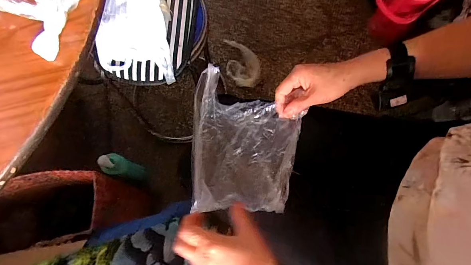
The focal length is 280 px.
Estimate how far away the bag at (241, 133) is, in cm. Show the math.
Edge pixels: (210, 63), (210, 211)
Real size: about 25.4 cm
Size in the image = 211 - 63 = 148 px
Depth = focal length * real size / size in the image = 280 * 25.4 / 148 = 48.1 cm
